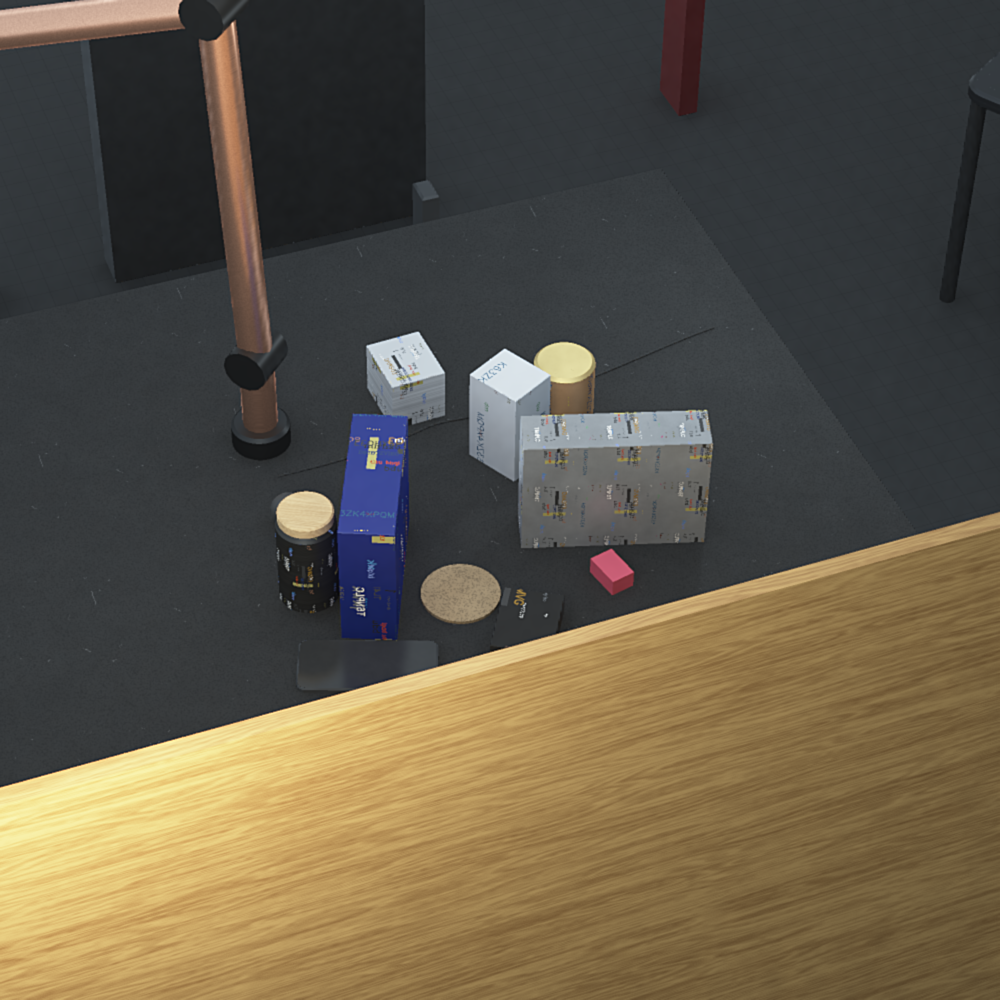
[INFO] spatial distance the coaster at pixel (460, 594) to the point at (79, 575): 0.44 m
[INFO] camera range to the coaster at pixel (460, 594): 3.14 m
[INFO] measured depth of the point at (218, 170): 3.02 m
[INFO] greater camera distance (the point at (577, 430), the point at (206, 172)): The point at (206, 172)
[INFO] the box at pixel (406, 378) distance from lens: 3.30 m
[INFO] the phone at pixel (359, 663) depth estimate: 3.05 m
